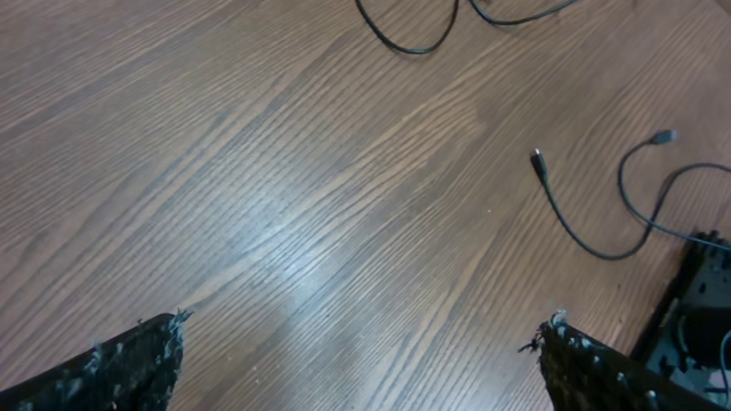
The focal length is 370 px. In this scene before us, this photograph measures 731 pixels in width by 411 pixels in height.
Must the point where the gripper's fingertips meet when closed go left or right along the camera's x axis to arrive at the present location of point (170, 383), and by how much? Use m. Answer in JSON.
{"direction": "left", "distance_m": 0.048}

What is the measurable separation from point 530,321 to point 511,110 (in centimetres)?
25.1

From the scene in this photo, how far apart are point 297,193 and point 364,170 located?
75mm

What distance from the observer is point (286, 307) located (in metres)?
0.336

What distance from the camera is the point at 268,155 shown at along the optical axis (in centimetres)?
36.8

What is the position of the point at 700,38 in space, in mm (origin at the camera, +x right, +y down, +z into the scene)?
(541, -272, 596)

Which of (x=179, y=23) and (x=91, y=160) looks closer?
(x=91, y=160)

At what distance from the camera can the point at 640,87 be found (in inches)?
20.89

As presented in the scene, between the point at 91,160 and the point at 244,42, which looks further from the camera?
the point at 244,42

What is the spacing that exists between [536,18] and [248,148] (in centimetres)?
43.4

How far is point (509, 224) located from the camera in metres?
0.418

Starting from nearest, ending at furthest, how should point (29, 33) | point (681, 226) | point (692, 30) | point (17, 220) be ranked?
point (17, 220) < point (29, 33) < point (681, 226) < point (692, 30)

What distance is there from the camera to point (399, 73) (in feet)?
1.417

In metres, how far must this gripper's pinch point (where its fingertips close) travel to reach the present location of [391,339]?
0.275

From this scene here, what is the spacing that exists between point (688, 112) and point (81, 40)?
0.773 metres

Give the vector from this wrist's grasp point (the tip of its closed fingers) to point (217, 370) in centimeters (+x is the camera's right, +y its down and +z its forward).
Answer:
(-12.4, 10.5, 21.5)

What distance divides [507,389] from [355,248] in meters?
0.208

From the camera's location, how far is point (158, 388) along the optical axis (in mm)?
85

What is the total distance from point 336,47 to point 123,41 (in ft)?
0.699

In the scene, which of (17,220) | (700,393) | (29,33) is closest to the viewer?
(17,220)

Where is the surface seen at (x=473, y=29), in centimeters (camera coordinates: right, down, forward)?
(13.8, -22.9, 47.8)

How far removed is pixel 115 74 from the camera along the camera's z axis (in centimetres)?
35.1

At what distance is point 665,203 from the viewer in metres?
0.485

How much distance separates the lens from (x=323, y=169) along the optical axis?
1.242 ft

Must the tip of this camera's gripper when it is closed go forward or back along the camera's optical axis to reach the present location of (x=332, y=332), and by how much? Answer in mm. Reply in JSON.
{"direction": "forward", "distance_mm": 246}

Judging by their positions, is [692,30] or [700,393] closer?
[700,393]

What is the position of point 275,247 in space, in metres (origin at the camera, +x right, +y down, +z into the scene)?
(-0.085, 0.038, 0.347)
